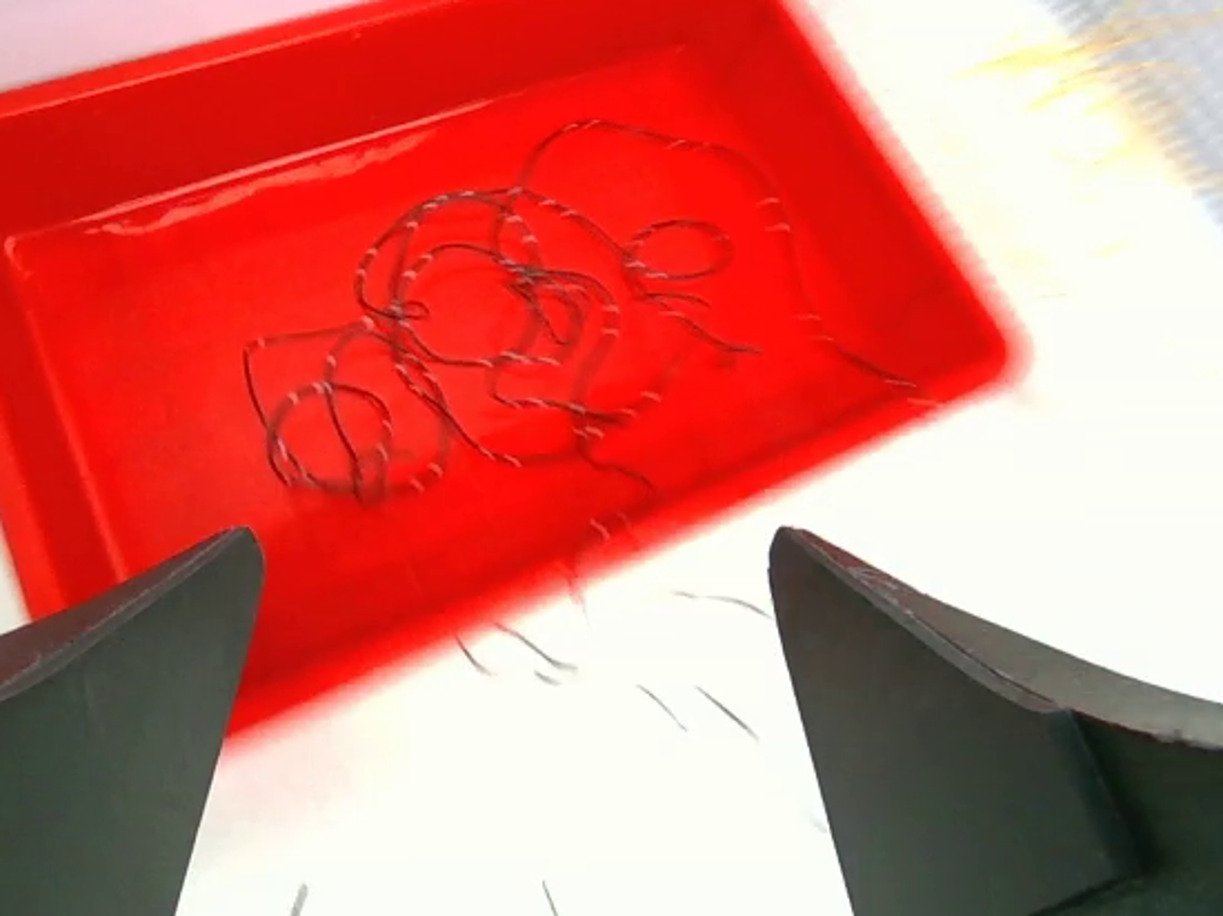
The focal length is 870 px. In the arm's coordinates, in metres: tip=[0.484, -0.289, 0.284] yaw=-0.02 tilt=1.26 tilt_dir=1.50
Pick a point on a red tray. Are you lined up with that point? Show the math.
Red tray: at (123, 223)
Where the gripper would land if lowered vertically: (405, 708)
Error right in the image ≈ -0.150 m
Error up in the image ≈ 0.233 m
Image right, in the arm's axes = (cos(yaw), sin(yaw)) = (cos(-0.02), sin(-0.02)) = (1.000, -0.020)
Image up, in the arm's axes = (-sin(yaw), cos(yaw)) = (0.020, 1.000)
Move = error right × image right + error up × image up = -0.150 × (1.000, -0.020) + 0.233 × (0.020, 1.000) = (-0.145, 0.236) m
Target = tip + move = (0.484, -0.289) + (-0.145, 0.236) = (0.339, -0.053) m
Distance to move = √((-0.145)² + 0.236²) = 0.277 m
Lined up (within 0.02 m)? 0.277 ≥ 0.02, so no
